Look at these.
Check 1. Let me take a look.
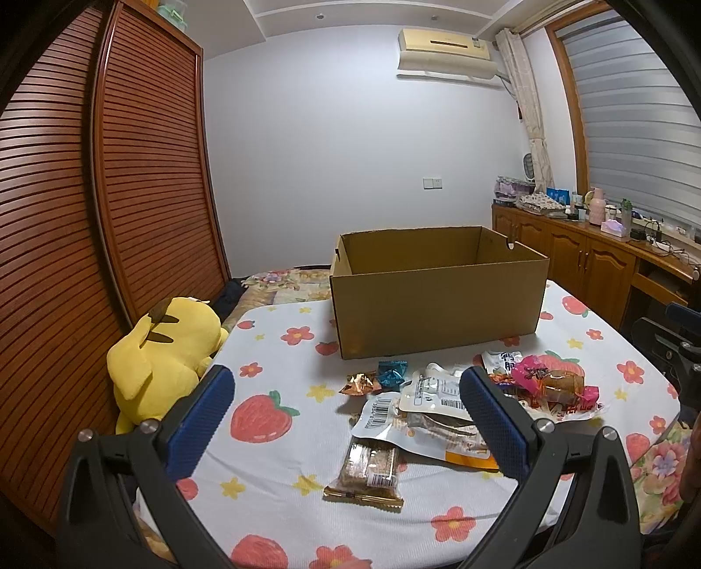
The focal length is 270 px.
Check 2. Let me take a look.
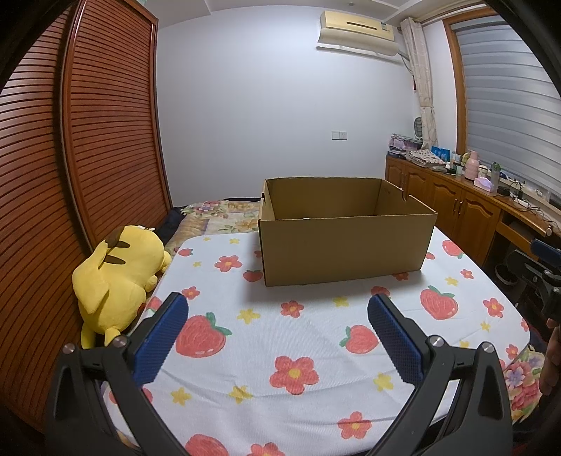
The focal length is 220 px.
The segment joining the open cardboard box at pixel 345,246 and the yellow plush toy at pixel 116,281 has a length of sixty-one centimetres.
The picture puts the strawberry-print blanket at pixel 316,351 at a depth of twenty-four centimetres.
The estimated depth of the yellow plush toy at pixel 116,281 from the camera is forty-eight centimetres.
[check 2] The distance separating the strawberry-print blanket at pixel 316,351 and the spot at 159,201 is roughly one hundred seventeen centimetres.
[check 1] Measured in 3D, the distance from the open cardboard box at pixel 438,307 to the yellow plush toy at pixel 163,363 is sixty centimetres.
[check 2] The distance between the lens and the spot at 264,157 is two hundred six centimetres.
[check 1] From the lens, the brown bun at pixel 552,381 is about twenty-one centimetres away.
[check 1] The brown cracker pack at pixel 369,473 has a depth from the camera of eighteen centimetres.
